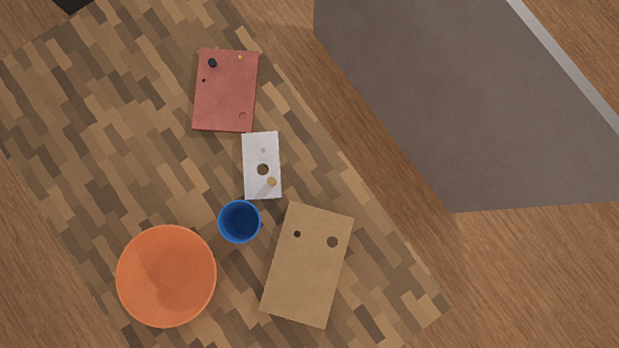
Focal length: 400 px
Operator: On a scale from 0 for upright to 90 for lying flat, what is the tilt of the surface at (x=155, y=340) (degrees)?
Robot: 90
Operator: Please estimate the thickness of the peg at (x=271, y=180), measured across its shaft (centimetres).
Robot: 1.6
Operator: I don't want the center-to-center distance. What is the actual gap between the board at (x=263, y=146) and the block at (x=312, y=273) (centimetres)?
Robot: 1.6
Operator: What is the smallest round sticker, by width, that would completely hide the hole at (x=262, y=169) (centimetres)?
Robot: 2.3
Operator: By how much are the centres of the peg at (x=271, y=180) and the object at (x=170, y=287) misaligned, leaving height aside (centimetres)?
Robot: 23.9
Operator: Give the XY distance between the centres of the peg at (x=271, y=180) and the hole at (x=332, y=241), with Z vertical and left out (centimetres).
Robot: 15.5
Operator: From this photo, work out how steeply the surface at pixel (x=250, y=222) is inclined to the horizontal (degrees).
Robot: 0
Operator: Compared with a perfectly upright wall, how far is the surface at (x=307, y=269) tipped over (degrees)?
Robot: 90
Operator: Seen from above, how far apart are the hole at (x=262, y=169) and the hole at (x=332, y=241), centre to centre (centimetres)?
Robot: 18.4
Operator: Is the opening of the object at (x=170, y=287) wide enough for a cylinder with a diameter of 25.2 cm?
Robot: No
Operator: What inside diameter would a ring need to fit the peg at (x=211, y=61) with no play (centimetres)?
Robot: 1.6
